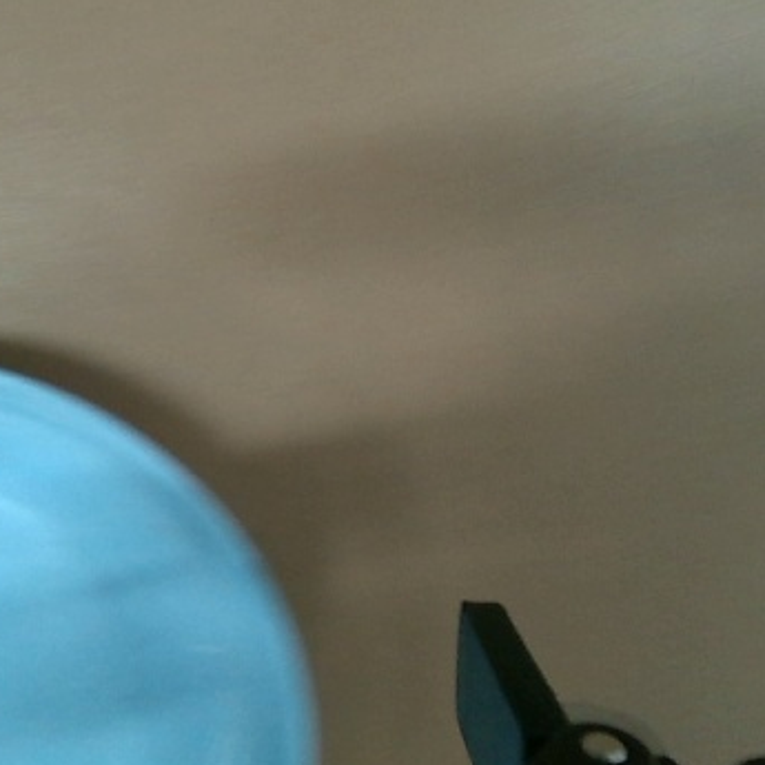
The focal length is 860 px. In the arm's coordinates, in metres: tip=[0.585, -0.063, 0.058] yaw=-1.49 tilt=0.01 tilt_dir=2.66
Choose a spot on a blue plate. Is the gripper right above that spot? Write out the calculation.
Blue plate: pixel (134, 708)
Where the gripper would land: (216, 561)
Gap right in the image ≈ -0.024 m
Gap up in the image ≈ -0.048 m
Image right, in the arm's axes = (cos(yaw), sin(yaw)) = (cos(-1.49), sin(-1.49)) = (0.081, -0.997)
Image up, in the arm's axes = (-sin(yaw), cos(yaw)) = (0.997, 0.081)
Move = gap right × image right + gap up × image up = -0.024 × (0.081, -0.997) + (-0.048) × (0.997, 0.081) = (-0.050, 0.020) m
Goal = tip + move = (0.585, -0.063) + (-0.050, 0.020) = (0.535, -0.043) m
Length of the move = √((-0.050)² + 0.020²) = 0.054 m
Lined up (within 0.02 m)? 0.054 ≥ 0.02, so no
